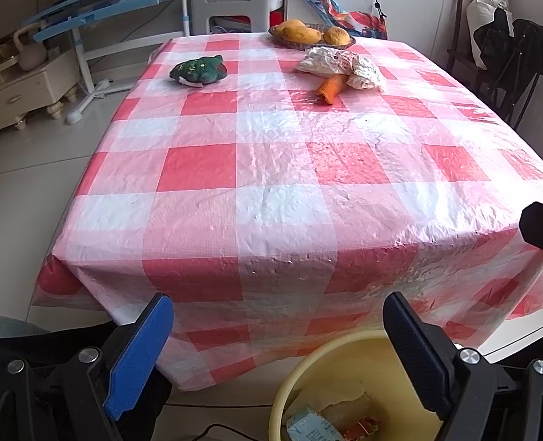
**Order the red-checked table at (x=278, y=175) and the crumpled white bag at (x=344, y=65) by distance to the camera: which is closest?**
red-checked table

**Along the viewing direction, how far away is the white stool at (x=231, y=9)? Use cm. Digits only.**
95.9

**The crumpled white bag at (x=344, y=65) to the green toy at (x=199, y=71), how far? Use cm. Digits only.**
16.4

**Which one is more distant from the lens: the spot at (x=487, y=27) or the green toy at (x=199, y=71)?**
spot at (x=487, y=27)

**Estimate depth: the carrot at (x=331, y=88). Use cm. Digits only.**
27.6

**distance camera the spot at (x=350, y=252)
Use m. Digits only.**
0.163

